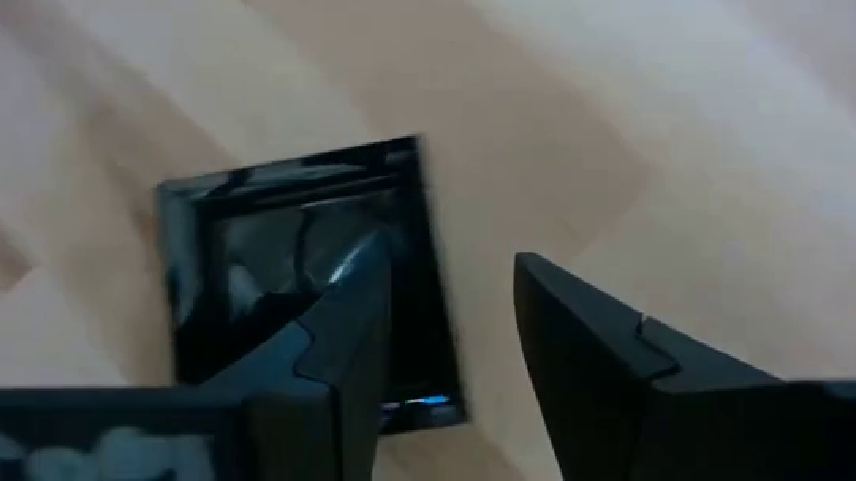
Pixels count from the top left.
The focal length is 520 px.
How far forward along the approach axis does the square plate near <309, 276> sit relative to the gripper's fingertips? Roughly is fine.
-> 1 cm
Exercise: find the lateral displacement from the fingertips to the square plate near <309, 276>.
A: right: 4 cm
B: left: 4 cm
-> B: left: 4 cm
